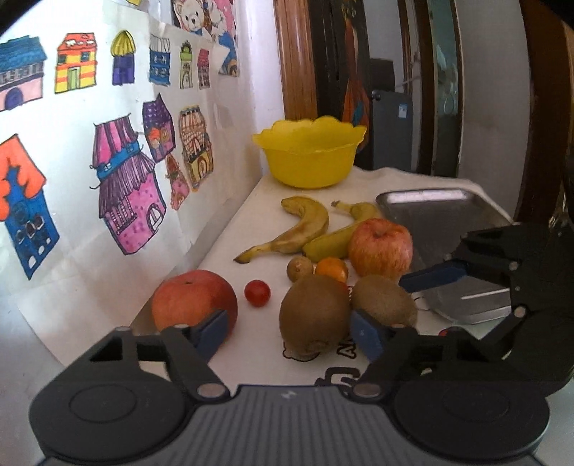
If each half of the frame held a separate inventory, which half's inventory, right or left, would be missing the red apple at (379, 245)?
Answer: Left.
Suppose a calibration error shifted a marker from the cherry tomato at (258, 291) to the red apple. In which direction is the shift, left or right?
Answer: Right.
